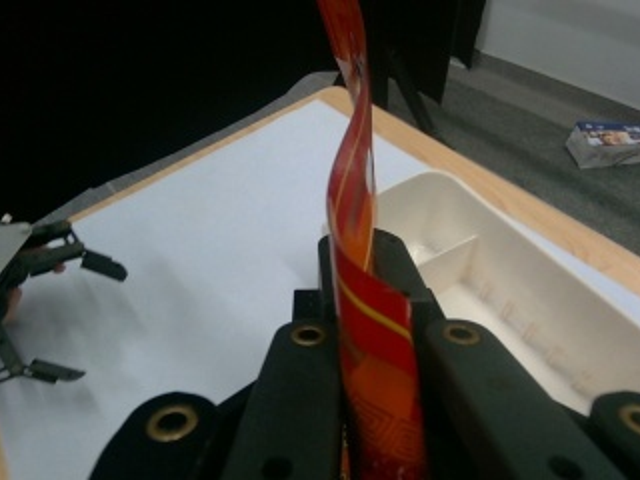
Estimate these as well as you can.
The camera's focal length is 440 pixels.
- What's the camera's distance to the tray near [537, 301]?
- 34.2 cm
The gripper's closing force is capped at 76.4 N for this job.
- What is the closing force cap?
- 76.4 N
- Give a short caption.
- Gripper holding a shiny wrapper above a table
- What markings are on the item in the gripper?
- It has a thin yellow stripe and a pattern of fine lines on red and orange.
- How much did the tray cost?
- The photo can't show that.
